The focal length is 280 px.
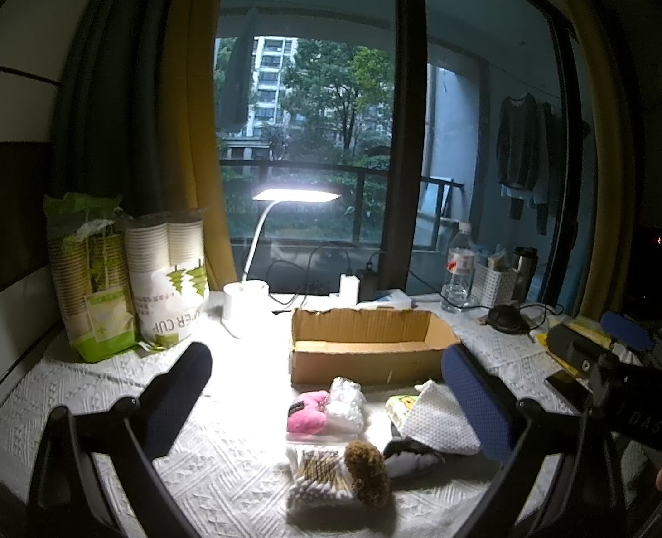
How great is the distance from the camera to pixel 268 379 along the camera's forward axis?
1.245 feet

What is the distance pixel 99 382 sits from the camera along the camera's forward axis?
0.27m

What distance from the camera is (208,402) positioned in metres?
0.31

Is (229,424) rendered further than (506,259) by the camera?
No

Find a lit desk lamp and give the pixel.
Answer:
(291,197)

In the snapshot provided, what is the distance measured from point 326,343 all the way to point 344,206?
39.9cm

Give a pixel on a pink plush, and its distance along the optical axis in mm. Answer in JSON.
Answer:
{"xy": [307, 413], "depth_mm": 284}

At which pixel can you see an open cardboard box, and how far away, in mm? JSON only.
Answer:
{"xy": [364, 353], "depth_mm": 358}

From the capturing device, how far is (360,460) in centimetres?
20.7

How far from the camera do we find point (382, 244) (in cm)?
77.6

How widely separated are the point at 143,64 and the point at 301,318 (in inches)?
23.42

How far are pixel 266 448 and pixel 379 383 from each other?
19.8 centimetres

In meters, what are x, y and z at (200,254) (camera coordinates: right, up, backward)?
(-0.222, 0.024, -0.438)

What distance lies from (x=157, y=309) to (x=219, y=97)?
0.54 metres

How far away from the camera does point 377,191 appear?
0.74 meters

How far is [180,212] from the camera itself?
0.40 meters

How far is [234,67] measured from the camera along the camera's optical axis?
1.779 ft

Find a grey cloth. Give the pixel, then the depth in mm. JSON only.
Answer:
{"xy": [411, 457], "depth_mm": 242}

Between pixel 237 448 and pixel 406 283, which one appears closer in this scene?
pixel 237 448

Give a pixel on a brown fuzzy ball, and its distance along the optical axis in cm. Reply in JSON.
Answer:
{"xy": [367, 473], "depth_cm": 20.0}

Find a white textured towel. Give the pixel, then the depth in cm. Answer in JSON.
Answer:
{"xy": [441, 420], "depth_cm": 26.3}

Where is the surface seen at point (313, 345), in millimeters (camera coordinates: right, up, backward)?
(-31, -133, -473)

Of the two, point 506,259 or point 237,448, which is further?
point 506,259
